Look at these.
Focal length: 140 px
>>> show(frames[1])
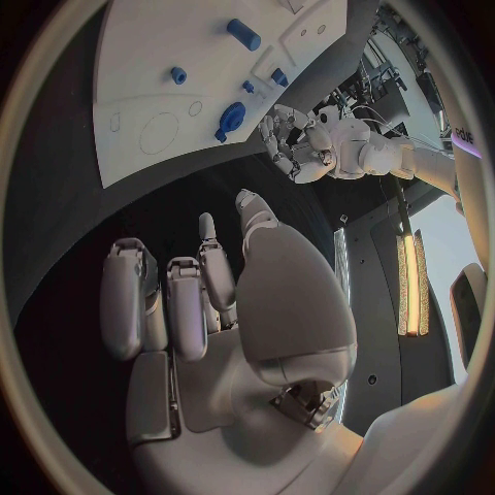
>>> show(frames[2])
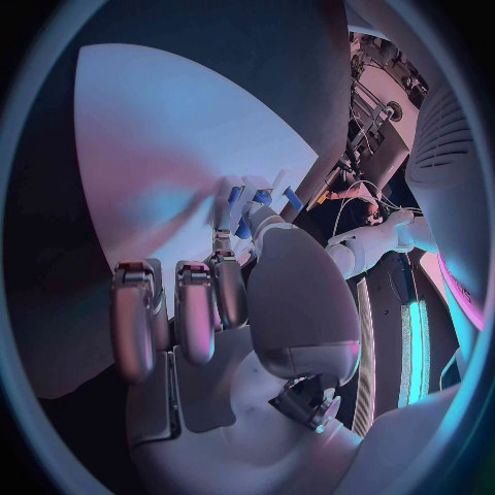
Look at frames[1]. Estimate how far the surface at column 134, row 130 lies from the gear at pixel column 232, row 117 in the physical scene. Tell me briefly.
Roughly 7.1 in in a straight line.
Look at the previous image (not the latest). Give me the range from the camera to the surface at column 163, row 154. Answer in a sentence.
I'd say 7.7 in.
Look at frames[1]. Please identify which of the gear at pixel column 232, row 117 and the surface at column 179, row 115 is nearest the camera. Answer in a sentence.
The closer one is the surface at column 179, row 115.
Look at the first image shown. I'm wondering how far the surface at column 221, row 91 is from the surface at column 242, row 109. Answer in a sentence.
That's roughly 2.9 in.
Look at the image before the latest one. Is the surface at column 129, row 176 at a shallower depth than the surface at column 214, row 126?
Yes.
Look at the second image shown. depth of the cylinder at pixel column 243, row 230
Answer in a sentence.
It's 7.2 in away.
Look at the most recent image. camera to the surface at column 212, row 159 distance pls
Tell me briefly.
Approximately 3.9 in.
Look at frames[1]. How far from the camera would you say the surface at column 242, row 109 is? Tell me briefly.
Around 9.0 in.
